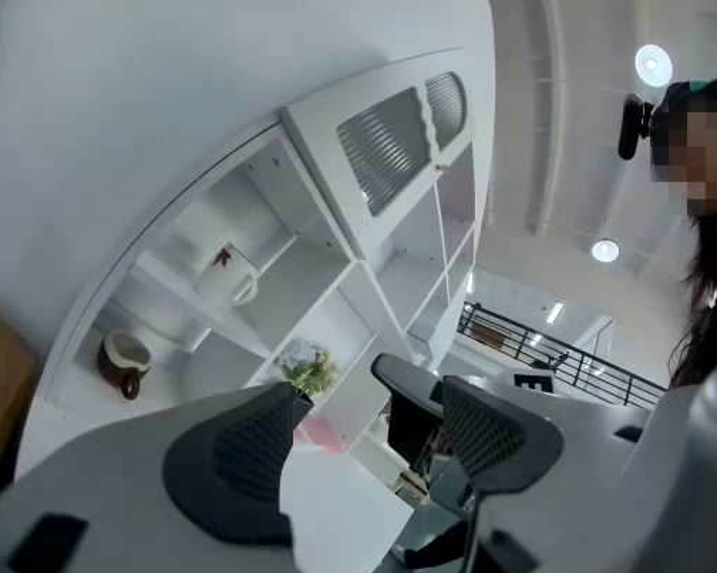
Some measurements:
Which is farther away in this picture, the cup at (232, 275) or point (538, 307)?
point (538, 307)

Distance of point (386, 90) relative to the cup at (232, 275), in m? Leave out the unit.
0.423

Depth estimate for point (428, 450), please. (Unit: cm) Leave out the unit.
19.2

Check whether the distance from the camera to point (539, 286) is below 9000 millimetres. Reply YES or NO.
YES

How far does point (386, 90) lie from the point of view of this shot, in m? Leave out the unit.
0.303

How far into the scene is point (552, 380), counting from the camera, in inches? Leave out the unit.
6.4

